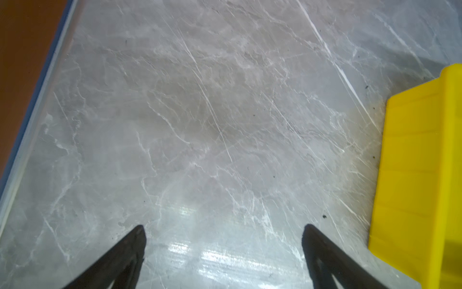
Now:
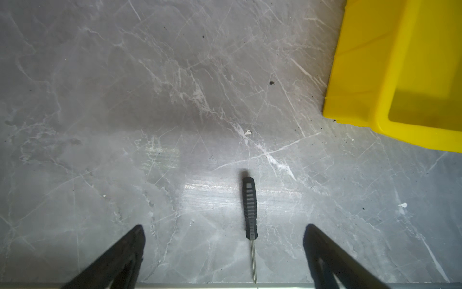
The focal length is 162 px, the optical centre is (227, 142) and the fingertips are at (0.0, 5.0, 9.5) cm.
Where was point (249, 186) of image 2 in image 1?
out of view
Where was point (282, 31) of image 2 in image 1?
[332, 178]
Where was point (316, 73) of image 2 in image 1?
[360, 212]
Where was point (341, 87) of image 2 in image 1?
[386, 234]
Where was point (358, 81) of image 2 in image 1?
[404, 242]
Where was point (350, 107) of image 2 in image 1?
[399, 261]
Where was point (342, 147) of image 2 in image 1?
[388, 282]
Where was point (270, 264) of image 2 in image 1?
out of view
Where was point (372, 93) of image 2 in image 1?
[422, 261]
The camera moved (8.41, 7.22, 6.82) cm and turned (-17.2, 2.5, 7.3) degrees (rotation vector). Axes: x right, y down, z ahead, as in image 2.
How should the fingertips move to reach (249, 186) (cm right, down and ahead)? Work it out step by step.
Match in image 1: out of view, so can't triangulate
Estimated depth ≈ 18.9 cm
Right of the camera ≈ 2.5 cm
Down from the camera ≈ 4.8 cm
Offset = (right, down, depth) - fingertips = (2.5, 4.8, 18.9) - (0.0, 5.0, 9.5) = (2.5, -0.2, 9.4) cm
Between the fingers? no
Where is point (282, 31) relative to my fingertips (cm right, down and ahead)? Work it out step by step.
Match in image 1: (332, 178)
Lens distortion: small, but non-square pixels can throw off triangulation
Estimated depth ≈ 17.9 cm
Right of the camera ≈ 6.1 cm
Down from the camera ≈ -11.5 cm
Offset = (right, down, depth) - fingertips = (6.1, -11.5, 17.9) - (0.0, 5.0, 9.5) = (6.1, -16.5, 8.4) cm
Between the fingers? no
